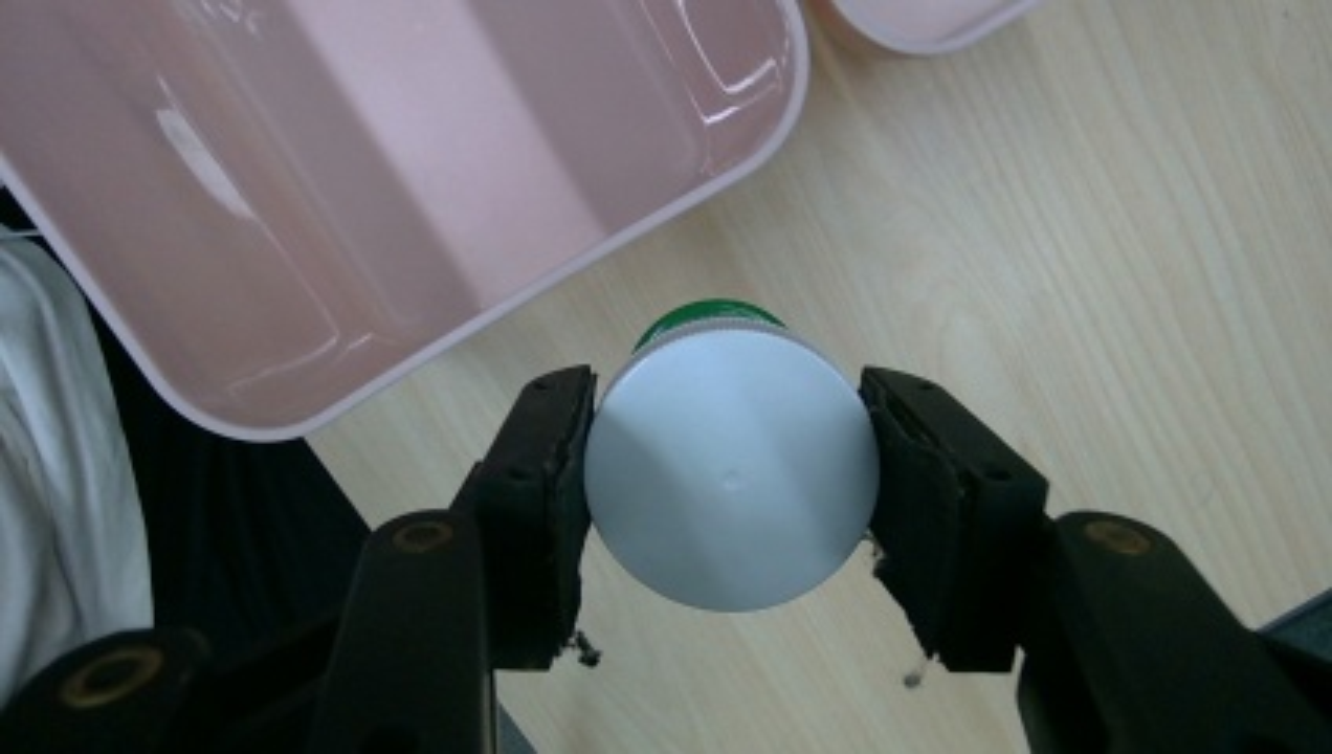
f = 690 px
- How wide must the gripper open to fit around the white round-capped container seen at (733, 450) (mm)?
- about 37 mm
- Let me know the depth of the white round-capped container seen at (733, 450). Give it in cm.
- about 8.2 cm
